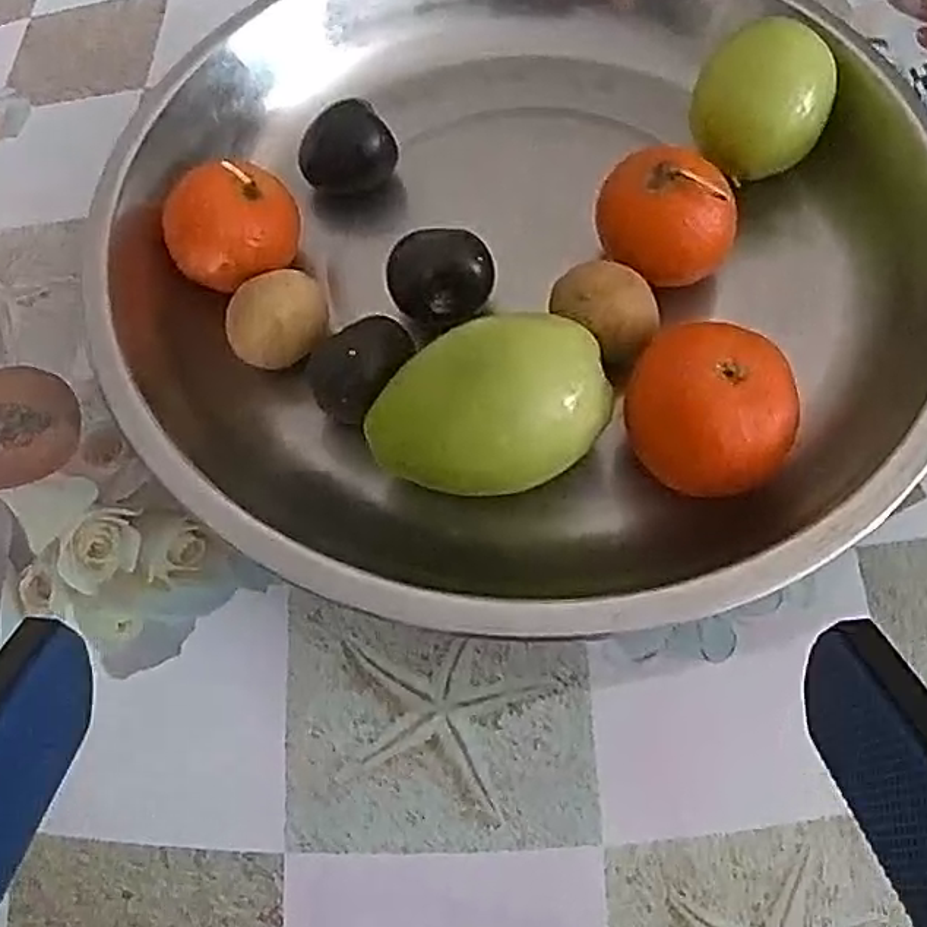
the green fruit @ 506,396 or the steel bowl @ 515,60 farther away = steel bowl
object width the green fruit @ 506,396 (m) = 0.05
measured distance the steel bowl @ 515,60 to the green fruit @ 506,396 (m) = 0.15
